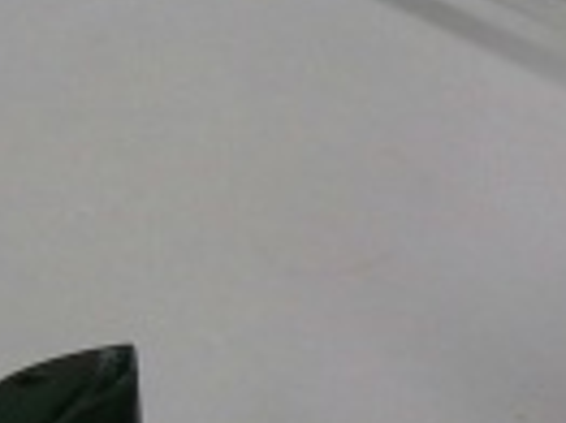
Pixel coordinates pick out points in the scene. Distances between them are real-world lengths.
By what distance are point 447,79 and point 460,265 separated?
0.062 meters

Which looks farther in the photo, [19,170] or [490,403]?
[19,170]

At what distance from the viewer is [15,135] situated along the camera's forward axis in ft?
0.835

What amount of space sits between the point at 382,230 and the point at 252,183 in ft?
0.117

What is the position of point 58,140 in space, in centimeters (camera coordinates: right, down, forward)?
(-5.3, -1.7, 24.9)

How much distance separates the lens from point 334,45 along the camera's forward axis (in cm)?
24.9

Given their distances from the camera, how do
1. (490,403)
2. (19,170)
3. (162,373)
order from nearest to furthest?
(490,403)
(162,373)
(19,170)

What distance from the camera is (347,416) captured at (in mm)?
163

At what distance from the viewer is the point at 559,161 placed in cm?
19.6

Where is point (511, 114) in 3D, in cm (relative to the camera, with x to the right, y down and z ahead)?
(5.2, -2.2, 21.1)

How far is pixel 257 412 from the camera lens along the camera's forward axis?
0.169 meters

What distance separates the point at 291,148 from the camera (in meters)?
0.223

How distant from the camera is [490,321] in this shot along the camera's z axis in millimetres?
169

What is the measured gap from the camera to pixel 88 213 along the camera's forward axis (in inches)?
8.81

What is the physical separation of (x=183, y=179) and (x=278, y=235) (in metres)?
0.033

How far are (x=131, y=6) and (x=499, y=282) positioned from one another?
158mm

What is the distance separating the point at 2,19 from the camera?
0.302 meters

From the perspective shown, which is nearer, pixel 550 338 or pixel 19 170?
pixel 550 338

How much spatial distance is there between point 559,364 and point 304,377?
4.6 centimetres

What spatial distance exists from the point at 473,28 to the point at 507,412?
0.119 m

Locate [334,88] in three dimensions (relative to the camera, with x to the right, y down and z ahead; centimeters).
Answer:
(1.4, -3.0, 23.6)

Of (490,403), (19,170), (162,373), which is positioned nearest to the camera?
(490,403)
